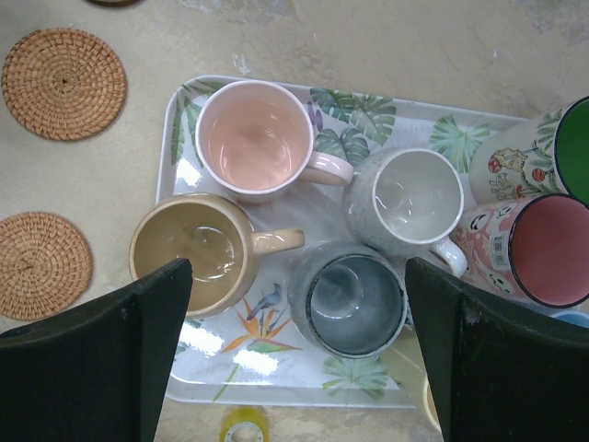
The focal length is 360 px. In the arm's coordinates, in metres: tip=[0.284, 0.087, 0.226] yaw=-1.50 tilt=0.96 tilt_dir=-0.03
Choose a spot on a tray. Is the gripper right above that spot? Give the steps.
Tray: pixel (234, 359)
Spot straight below the gripper: (270, 255)
Offset right in the image ≈ -0.035 m
Offset up in the image ≈ -0.100 m
Image right, in the arm's axes = (cos(yaw), sin(yaw)) = (cos(-1.50), sin(-1.50)) = (0.071, -0.997)
Image up, in the arm's axes = (-sin(yaw), cos(yaw)) = (0.997, 0.071)
Move = offset right · image right + offset up · image up = -0.035 · (0.071, -0.997) + (-0.100) · (0.997, 0.071) = (-0.102, 0.028) m
Goal = tip + move = (0.284, 0.087) + (-0.102, 0.028) = (0.182, 0.115) m
Distance to move = √((-0.102)² + 0.028²) = 0.106 m
Lined up (within 0.02 m)? 0.106 ≥ 0.02, so no
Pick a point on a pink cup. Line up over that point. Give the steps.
Pink cup: pixel (525, 246)
Spot straight below the gripper: (270, 255)
Offset right in the image ≈ 0.239 m
Offset up in the image ≈ 0.007 m
Image right, in the arm's axes = (cos(yaw), sin(yaw)) = (cos(-1.50), sin(-1.50)) = (0.071, -0.997)
Image up, in the arm's axes = (-sin(yaw), cos(yaw)) = (0.997, 0.071)
Move = offset right · image right + offset up · image up = 0.239 · (0.071, -0.997) + 0.007 · (0.997, 0.071) = (0.024, -0.238) m
Goal = tip + move = (0.284, 0.087) + (0.024, -0.238) = (0.308, -0.151) m
Distance to move = √(0.024² + (-0.238)²) = 0.239 m
Lined up before the move (within 0.02 m)? 0.239 ≥ 0.02, so no
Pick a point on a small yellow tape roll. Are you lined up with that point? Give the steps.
Small yellow tape roll: pixel (246, 418)
Spot straight below the gripper: (270, 255)
Offset right in the image ≈ -0.024 m
Offset up in the image ≈ -0.154 m
Image right, in the arm's axes = (cos(yaw), sin(yaw)) = (cos(-1.50), sin(-1.50)) = (0.071, -0.997)
Image up, in the arm's axes = (-sin(yaw), cos(yaw)) = (0.997, 0.071)
Move = offset right · image right + offset up · image up = -0.024 · (0.071, -0.997) + (-0.154) · (0.997, 0.071) = (-0.155, 0.013) m
Goal = tip + move = (0.284, 0.087) + (-0.155, 0.013) = (0.129, 0.100) m
Distance to move = √((-0.155)² + 0.013²) = 0.156 m
Lined up (within 0.02 m)? 0.156 ≥ 0.02, so no
